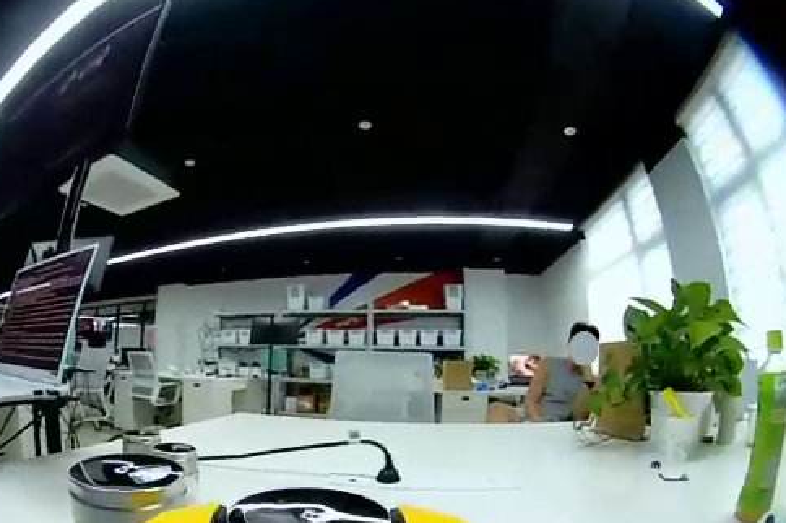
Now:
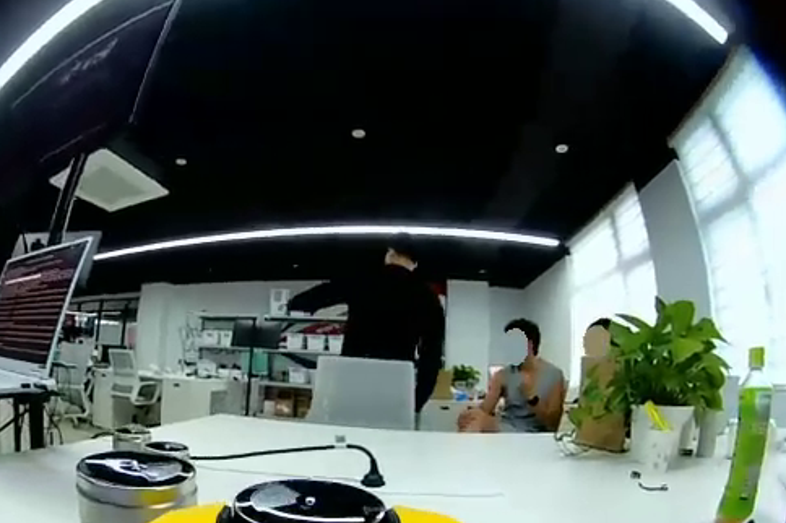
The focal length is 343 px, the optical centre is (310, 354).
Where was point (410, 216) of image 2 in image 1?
[422, 207]
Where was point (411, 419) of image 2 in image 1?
[431, 412]
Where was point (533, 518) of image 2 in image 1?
[549, 512]
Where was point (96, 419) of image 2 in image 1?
[117, 422]
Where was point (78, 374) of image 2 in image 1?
[97, 378]
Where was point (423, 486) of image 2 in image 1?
[438, 481]
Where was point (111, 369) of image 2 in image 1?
[130, 372]
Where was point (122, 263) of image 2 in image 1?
[137, 267]
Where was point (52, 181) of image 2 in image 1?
[61, 189]
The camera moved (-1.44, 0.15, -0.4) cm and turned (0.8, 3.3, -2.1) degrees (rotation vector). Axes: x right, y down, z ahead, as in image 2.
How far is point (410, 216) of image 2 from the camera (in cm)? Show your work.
Match in image 1: (422, 207)
Lens distortion: too large to triangulate
Estimated depth ≈ 358.0 cm
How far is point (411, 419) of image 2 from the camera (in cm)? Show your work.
Match in image 1: (431, 412)
Lens distortion: small
Without the rotation = (431, 412) rotated by (-0.8, -3.3, 2.1) degrees = (407, 420)
Shift in x = 407 − 411 = -4 px, too small to triangulate
Estimated depth ≈ 141.5 cm
